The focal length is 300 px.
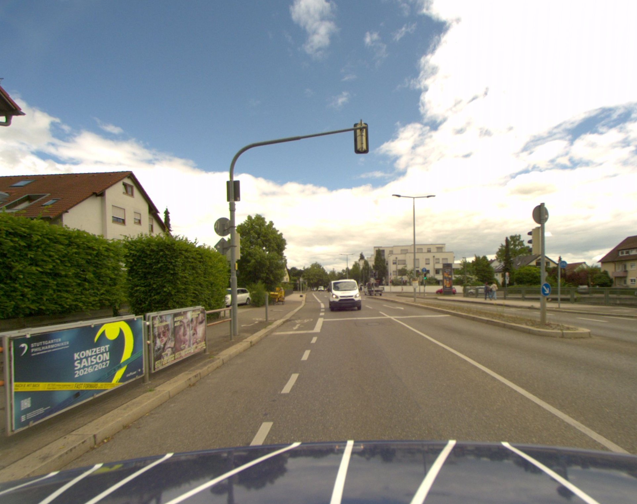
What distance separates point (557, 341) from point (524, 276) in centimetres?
5732

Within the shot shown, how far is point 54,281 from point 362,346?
6698 mm

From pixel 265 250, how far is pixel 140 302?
18.2 meters

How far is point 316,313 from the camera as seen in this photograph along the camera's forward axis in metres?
18.7

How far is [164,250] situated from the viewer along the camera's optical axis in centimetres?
978

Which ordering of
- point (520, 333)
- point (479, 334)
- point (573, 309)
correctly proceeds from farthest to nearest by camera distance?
1. point (573, 309)
2. point (479, 334)
3. point (520, 333)

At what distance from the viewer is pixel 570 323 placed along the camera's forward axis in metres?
11.3

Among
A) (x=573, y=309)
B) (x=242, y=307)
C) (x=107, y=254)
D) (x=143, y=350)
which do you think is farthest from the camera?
(x=242, y=307)

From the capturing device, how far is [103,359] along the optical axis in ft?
13.4

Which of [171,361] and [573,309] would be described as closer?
[171,361]

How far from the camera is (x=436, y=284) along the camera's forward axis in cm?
6771

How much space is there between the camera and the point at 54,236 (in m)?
6.34

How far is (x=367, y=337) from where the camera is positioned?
9.24 m

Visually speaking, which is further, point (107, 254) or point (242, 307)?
point (242, 307)

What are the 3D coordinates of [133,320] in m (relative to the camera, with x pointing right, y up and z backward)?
(-5.69, -2.19, -9.90)

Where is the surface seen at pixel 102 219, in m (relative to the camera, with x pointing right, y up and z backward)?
(-16.69, 2.32, -26.29)

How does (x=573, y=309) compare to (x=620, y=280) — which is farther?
(x=620, y=280)

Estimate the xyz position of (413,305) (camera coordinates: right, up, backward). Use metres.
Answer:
(6.82, -3.78, -20.45)

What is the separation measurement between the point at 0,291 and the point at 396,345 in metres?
7.76

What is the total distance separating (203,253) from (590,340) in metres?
12.4

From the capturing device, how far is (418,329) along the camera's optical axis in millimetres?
10395

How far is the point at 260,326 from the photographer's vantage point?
12.3m

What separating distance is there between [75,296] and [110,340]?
3140mm
